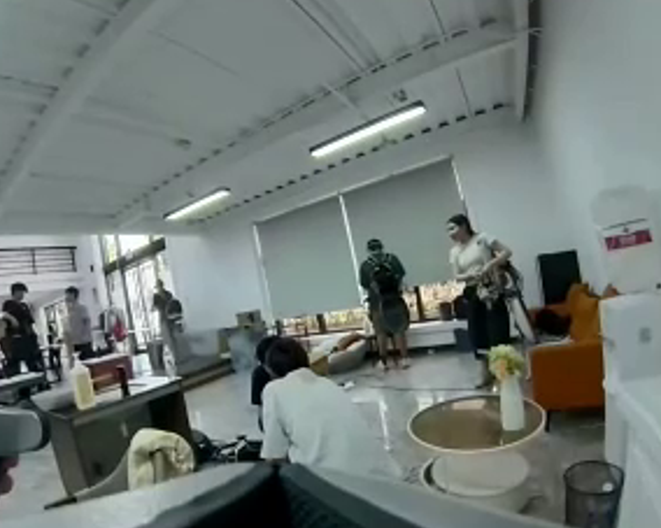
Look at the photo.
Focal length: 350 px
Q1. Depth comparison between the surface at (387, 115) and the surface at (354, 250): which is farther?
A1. surface at (354, 250)

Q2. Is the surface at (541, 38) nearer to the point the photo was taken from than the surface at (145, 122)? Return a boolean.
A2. true

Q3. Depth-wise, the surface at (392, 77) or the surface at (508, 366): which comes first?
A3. surface at (508, 366)

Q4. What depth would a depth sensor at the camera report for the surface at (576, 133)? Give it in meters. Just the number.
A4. 2.44

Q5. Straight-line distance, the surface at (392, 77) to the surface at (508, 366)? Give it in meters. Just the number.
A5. 2.64

